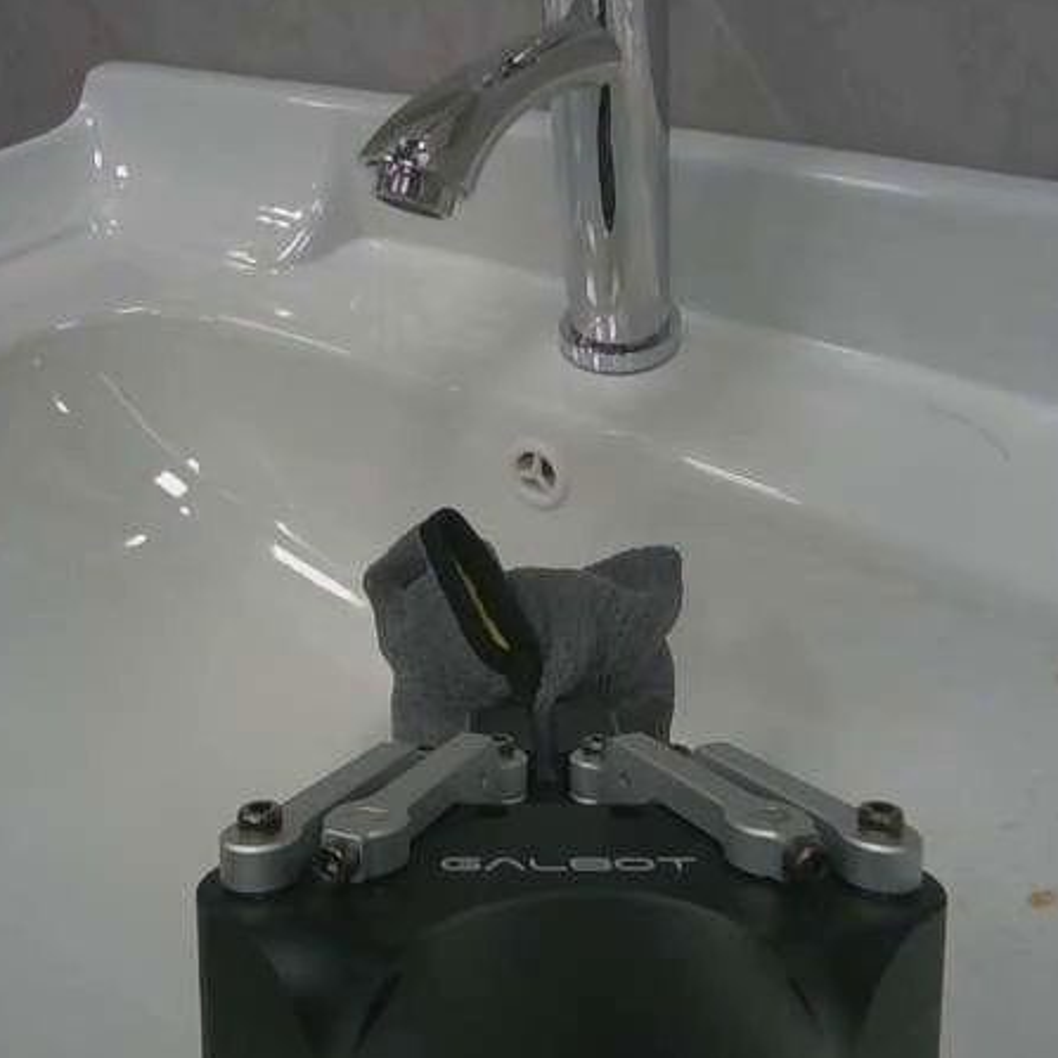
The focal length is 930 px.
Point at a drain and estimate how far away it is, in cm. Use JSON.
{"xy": [540, 486], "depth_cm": 37.0}
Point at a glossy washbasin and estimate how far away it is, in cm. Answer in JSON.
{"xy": [105, 391], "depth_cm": 46.5}
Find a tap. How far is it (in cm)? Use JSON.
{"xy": [600, 60], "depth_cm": 29.8}
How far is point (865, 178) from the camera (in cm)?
33.7
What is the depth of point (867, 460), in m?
0.321
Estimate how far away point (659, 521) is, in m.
0.343
